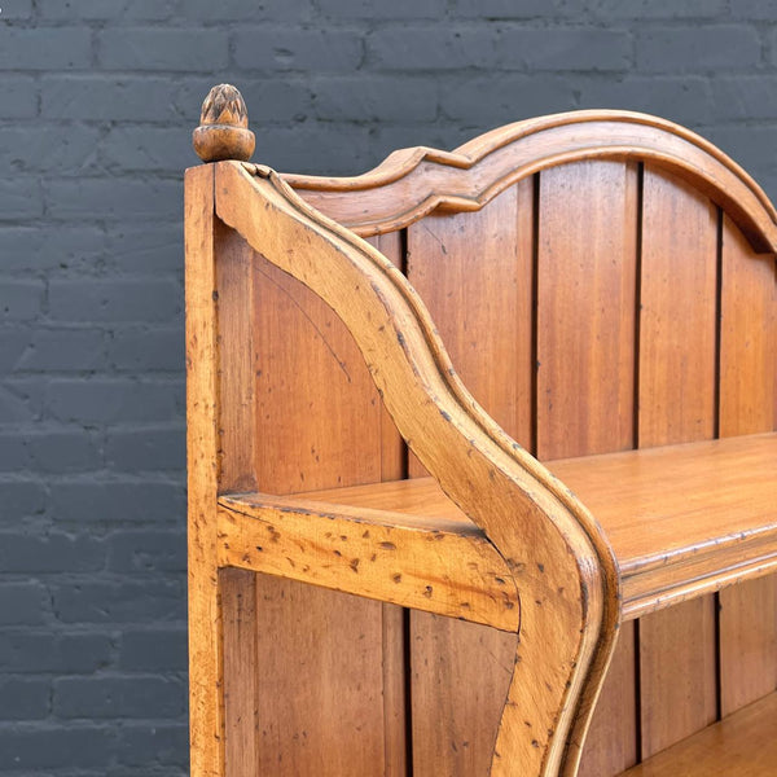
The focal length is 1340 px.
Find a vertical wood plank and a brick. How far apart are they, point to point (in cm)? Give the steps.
Vertical wood plank: pixel (593, 374), depth ≈ 144.0 cm
Brick: pixel (652, 96), depth ≈ 177.4 cm
Gap in the image plane ≈ 39.3 cm
Depth gap = 177.4 - 144.0 = 33.4 cm
Distance = √(gap in the image plane² + depth gap²) = √(39.3² + 33.4²) = 51.6 cm
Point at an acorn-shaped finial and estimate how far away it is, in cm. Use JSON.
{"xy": [223, 127], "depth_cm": 109.0}
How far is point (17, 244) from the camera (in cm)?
166.5
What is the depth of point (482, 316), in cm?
133.0
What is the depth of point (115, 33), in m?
1.661
